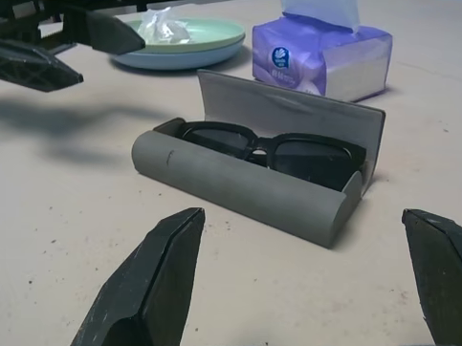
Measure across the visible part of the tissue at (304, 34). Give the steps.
Physical size ≈ 14.4 cm
Endpoints: (255, 26), (390, 49)
Apparent size = √((390 − 255)² + (49 − 26)²) = 137 px
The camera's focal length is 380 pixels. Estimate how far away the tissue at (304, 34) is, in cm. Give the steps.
Distance from the camera = focal length × physical size ÷ apparent size = 380 × 14.4 ÷ 137 = 39.9 cm
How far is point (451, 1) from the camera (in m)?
1.02
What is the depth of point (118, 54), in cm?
36.6
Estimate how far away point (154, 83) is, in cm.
41.8
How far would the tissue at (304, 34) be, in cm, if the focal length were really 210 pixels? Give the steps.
Distance from the camera = focal length × physical size ÷ apparent size = 210 × 14.4 ÷ 137 = 22.1 cm
